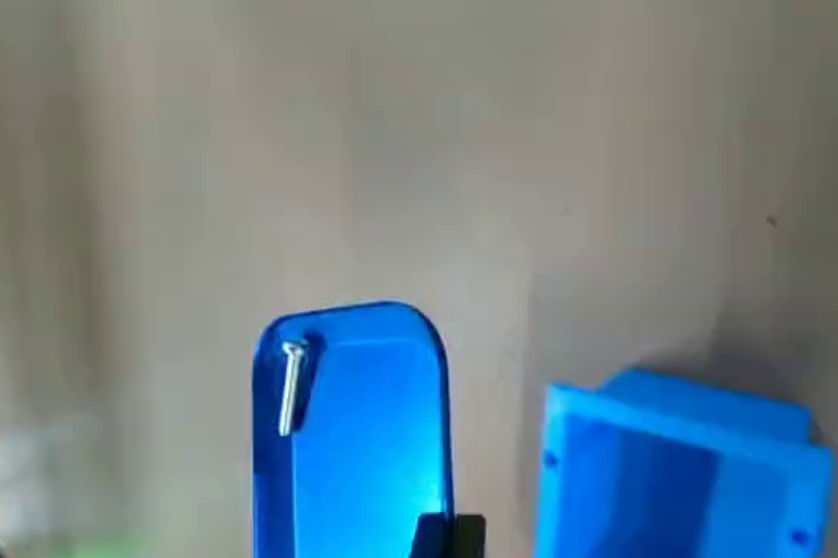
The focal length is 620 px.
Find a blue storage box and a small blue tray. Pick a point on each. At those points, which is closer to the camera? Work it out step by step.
Blue storage box: at (683, 504), depth ~ 32.5 cm
Small blue tray: at (341, 487), depth ~ 17.6 cm
Depths: 17.6 < 32.5
Closer: small blue tray
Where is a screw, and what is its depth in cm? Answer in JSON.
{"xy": [292, 349], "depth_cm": 17.6}
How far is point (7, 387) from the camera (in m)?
0.769
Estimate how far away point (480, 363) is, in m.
0.377
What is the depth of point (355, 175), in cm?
39.7
